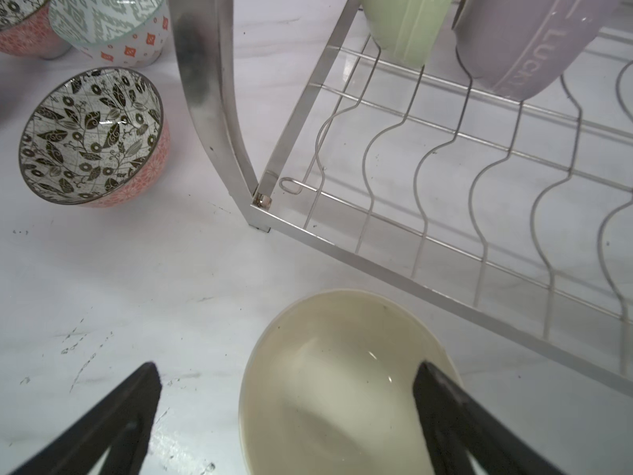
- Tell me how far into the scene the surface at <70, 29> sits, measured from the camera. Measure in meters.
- 0.228 m
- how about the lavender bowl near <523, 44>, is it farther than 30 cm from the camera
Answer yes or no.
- no
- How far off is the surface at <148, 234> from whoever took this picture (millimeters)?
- 222 mm
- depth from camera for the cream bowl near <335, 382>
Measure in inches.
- 7.9 in
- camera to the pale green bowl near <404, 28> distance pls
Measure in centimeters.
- 18.0 cm
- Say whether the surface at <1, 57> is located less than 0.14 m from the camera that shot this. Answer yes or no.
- no
